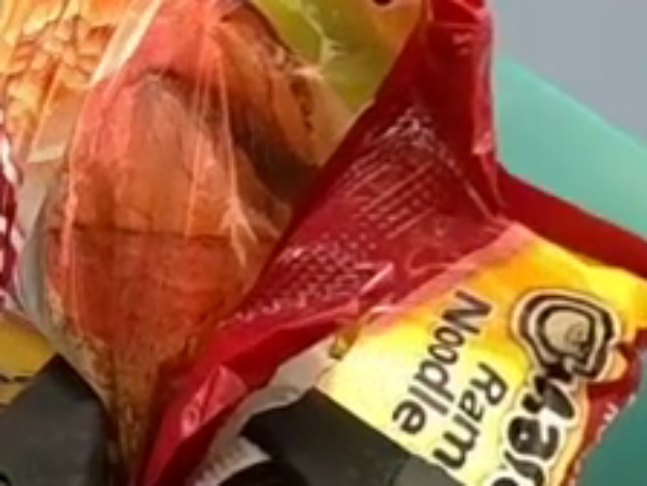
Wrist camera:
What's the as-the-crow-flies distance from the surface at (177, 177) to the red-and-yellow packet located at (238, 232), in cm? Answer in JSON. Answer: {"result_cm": 0.7}
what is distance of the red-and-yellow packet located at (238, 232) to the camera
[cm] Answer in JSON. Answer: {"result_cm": 8.6}
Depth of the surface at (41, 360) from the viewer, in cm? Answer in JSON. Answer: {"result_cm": 9.5}
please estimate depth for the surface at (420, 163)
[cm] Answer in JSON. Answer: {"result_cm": 9.2}
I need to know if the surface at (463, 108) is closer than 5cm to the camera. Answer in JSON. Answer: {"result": false}
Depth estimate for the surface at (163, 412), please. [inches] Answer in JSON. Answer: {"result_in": 3.2}
